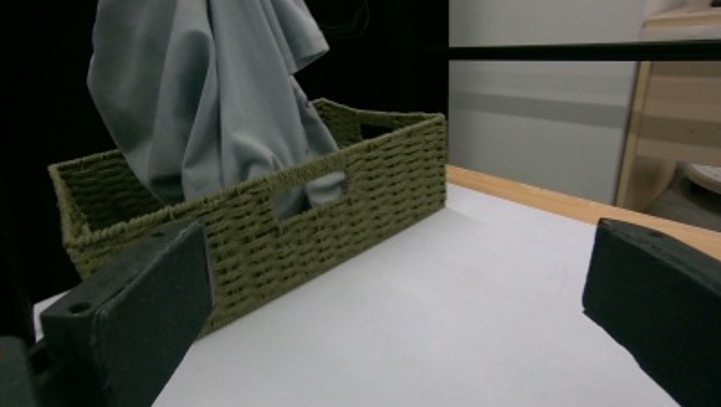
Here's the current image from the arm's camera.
Depth to the garment at (208,90), please.
=> around 32.3 cm
Depth to the basket at (368,191), please.
=> around 41.2 cm
Depth to point (435,290), please.
=> around 35.6 cm
Depth to point (593,108), please.
=> around 134.1 cm
Depth to point (565,317), please.
=> around 30.6 cm
Depth to point (711,92), please.
=> around 110.9 cm
